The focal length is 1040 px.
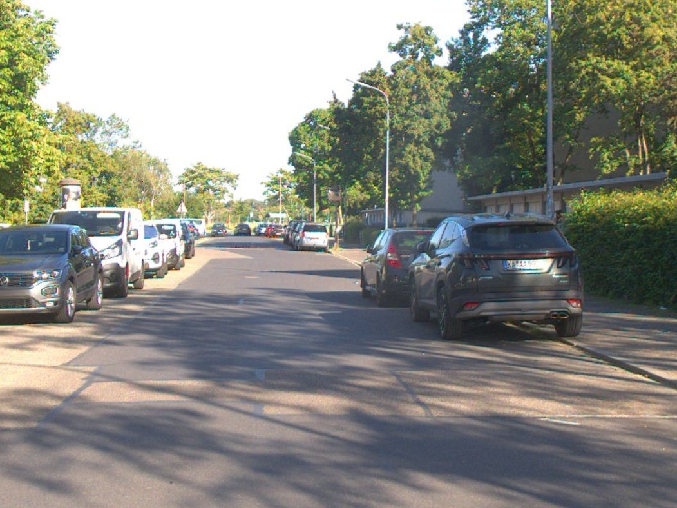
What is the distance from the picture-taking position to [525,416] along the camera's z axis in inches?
346

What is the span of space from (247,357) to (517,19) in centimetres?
5105

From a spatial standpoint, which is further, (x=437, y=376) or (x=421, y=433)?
(x=437, y=376)

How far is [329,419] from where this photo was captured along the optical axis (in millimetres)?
8454

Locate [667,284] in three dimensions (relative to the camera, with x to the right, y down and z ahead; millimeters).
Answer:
(5735, 505, 18572)

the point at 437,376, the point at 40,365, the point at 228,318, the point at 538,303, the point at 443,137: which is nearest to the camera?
the point at 437,376

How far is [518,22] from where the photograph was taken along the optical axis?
5774cm

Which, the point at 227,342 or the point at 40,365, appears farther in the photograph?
the point at 227,342

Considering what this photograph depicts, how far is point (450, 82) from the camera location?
194 feet

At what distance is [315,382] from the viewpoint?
1057 centimetres

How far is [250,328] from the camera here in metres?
16.2

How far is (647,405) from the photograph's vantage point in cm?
962

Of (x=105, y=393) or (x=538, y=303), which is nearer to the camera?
(x=105, y=393)

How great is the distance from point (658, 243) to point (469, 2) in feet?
148

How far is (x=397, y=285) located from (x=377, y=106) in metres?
38.9

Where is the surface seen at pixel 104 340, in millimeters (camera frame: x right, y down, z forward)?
(-3294, 1165, 14556)

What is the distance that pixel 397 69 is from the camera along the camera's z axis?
189 ft

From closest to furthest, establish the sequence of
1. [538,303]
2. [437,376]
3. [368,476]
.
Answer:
[368,476] < [437,376] < [538,303]

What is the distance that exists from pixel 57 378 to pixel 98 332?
474cm

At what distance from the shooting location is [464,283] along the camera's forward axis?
540 inches

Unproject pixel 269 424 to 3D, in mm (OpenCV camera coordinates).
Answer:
(-555, 1297, 8351)

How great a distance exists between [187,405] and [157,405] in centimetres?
27

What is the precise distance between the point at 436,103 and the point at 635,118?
1151 centimetres
